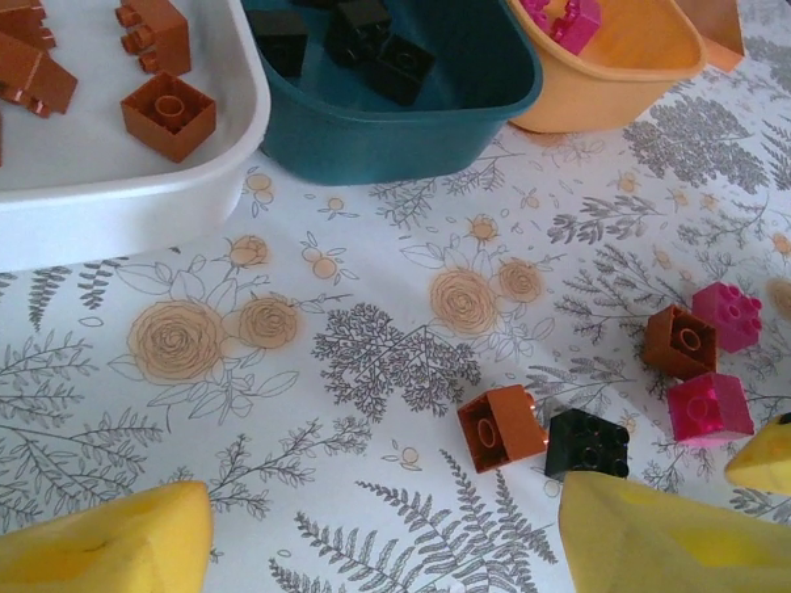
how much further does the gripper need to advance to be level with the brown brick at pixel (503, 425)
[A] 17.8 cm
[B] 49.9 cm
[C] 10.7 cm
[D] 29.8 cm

[C] 10.7 cm

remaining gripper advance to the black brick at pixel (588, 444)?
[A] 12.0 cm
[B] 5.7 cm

[A] 12.0 cm

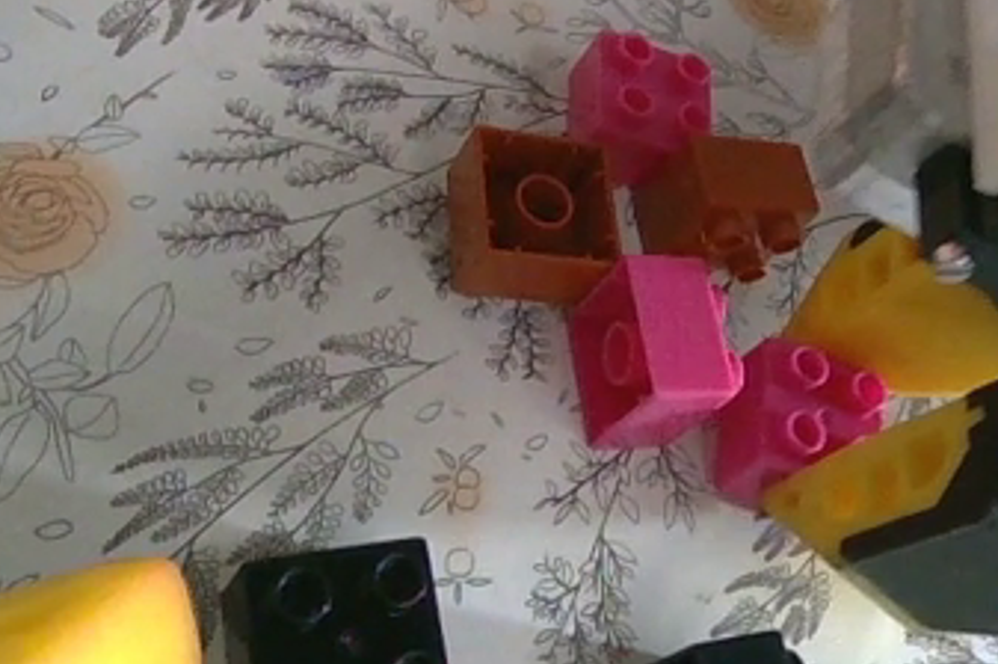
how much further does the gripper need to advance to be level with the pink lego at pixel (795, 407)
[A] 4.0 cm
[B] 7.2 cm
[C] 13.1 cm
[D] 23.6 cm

[C] 13.1 cm

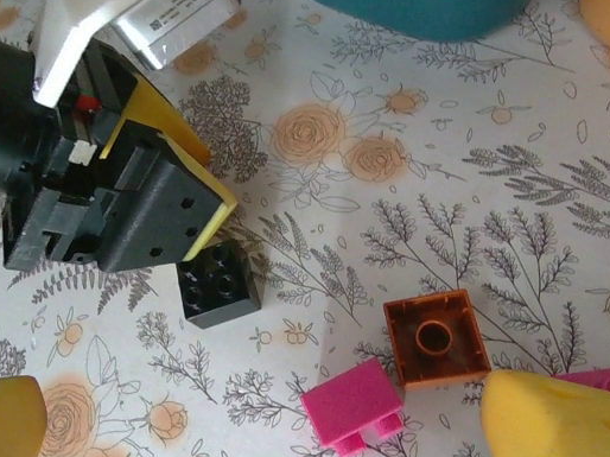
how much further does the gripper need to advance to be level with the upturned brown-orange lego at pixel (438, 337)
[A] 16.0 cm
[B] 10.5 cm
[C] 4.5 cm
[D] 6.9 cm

[D] 6.9 cm

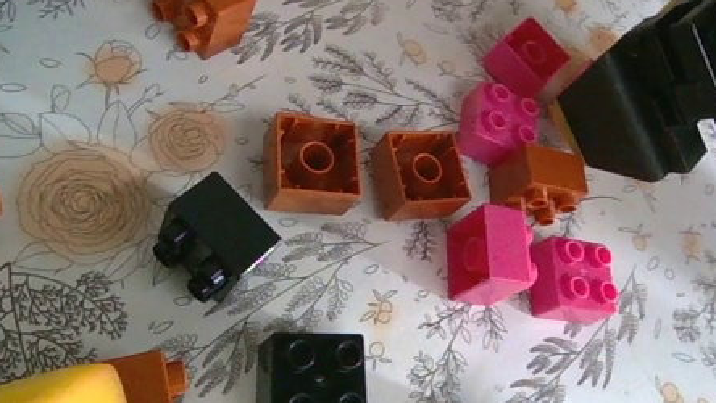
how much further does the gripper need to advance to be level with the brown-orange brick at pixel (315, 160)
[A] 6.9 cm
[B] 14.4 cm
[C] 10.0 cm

[B] 14.4 cm

